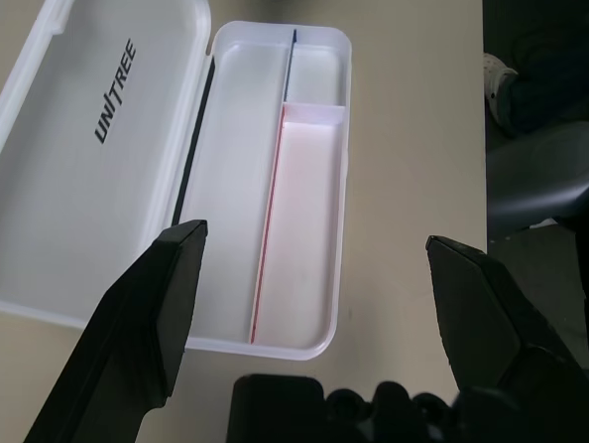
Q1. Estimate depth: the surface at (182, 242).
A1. 10.3 cm

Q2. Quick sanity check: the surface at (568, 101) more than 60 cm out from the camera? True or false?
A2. true

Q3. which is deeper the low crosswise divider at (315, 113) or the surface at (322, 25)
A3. the surface at (322, 25)

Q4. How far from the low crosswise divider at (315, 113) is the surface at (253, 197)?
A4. 6.2 cm

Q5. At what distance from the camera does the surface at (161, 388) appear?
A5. 8.8 cm

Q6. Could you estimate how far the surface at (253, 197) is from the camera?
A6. 21.2 cm

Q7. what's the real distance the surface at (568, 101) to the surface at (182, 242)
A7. 100.4 cm

